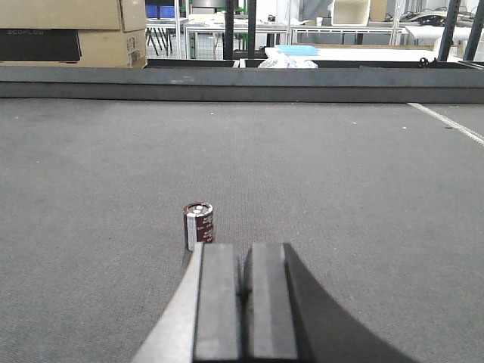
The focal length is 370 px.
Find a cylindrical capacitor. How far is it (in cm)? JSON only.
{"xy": [199, 225], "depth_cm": 36.2}
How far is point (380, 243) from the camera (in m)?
0.390
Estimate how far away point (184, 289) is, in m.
0.093
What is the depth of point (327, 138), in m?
0.683
